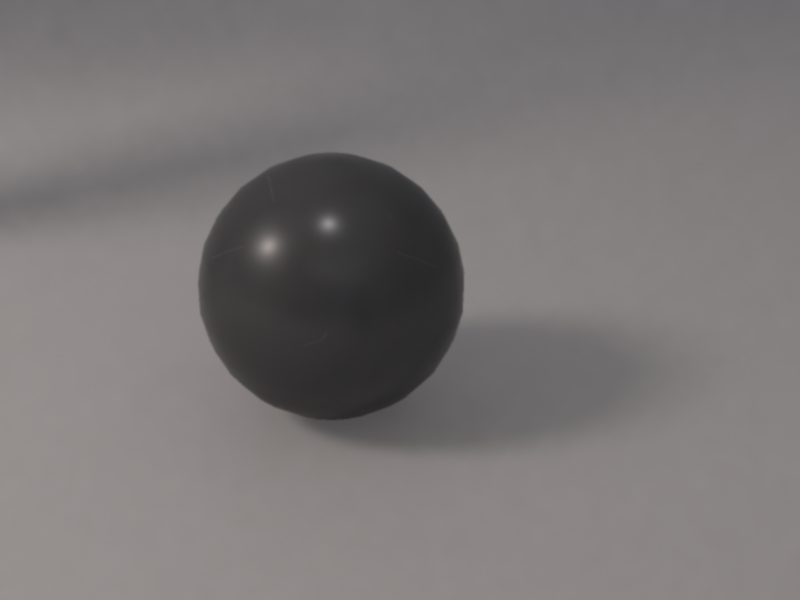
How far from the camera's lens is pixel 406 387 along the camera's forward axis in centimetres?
24.4

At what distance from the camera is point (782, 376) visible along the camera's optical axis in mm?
288

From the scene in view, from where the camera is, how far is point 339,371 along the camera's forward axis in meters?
0.230

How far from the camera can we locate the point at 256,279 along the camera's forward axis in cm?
22.7

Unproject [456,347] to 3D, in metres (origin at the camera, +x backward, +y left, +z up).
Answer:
(-0.300, -0.017, -0.014)

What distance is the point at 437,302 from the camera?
0.236 meters

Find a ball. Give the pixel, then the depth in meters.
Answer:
(331, 286), 0.223 meters

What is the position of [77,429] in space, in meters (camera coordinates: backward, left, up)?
(-0.256, 0.081, -0.033)

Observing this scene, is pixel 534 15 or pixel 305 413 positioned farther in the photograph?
pixel 534 15

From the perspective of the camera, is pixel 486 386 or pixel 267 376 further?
pixel 486 386

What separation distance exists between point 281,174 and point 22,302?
0.129 m

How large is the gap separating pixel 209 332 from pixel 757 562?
0.133 m

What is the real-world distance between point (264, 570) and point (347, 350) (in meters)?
0.051

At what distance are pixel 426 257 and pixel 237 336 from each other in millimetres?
47

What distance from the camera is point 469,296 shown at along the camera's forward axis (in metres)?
0.334

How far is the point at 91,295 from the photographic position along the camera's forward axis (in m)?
0.329

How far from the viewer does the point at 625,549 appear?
8.53 inches

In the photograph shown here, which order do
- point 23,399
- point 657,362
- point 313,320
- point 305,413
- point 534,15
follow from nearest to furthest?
point 313,320
point 305,413
point 23,399
point 657,362
point 534,15
